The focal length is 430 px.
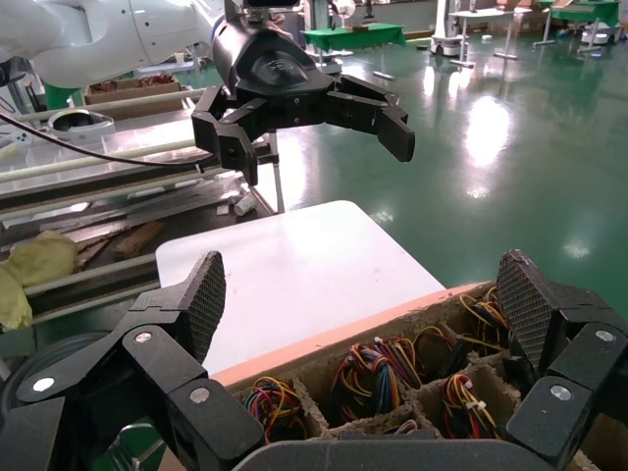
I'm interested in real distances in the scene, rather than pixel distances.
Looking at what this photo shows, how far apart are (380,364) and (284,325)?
47.1 cm

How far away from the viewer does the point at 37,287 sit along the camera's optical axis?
1.350 metres

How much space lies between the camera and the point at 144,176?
1317 mm

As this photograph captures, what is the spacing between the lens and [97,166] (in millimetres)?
1306

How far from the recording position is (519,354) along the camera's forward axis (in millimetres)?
396

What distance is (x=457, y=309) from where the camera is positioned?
0.494 metres

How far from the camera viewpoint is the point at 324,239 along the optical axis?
109.3 centimetres

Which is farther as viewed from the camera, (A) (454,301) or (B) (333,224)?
(B) (333,224)

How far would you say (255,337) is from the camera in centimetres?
82.7

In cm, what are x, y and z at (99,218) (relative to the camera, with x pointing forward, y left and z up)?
(179.4, 88.1, 7.0)

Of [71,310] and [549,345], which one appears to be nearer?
[549,345]

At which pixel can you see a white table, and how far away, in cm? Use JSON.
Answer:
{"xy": [294, 265], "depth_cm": 101.0}

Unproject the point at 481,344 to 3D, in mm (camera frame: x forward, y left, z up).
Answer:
(471, -188, -123)

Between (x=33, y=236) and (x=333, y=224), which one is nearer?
(x=333, y=224)

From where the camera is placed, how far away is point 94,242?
163.2 cm

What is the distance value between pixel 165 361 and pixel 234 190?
1864 mm

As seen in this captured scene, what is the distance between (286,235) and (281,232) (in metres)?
0.021

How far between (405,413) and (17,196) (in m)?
1.220
